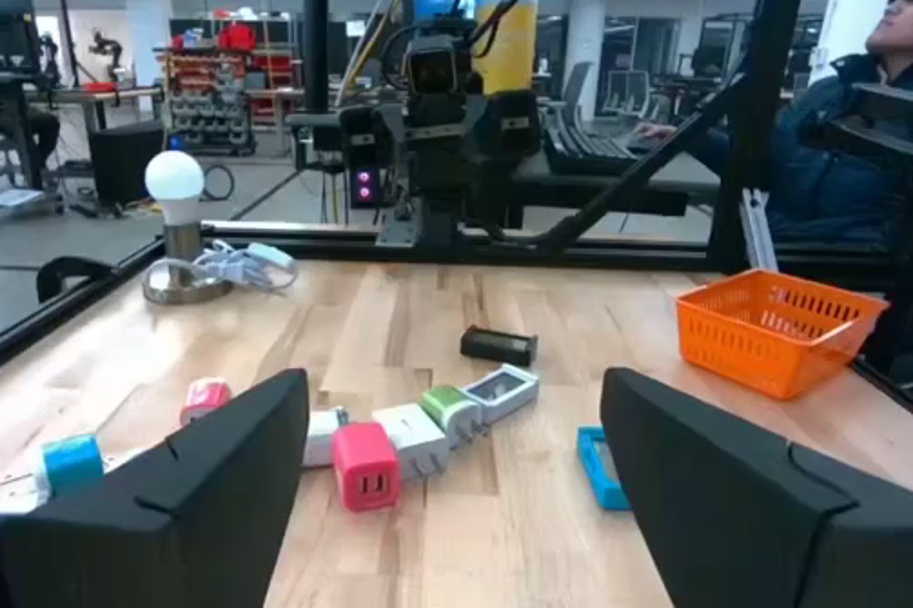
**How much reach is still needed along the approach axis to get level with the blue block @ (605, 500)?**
For the fingertips to be even with the blue block @ (605, 500), the arm must advance 177 mm.

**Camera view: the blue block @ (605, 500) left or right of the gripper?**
The side of the gripper that the blue block @ (605, 500) is on is the right.

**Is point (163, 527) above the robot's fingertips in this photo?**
No.

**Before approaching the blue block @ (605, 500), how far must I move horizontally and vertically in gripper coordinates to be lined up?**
To center the blue block @ (605, 500) on the tool axis, the gripper moves 103 mm right and 174 mm down.

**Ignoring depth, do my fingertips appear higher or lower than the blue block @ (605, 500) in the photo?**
The fingertips are higher in the photo.

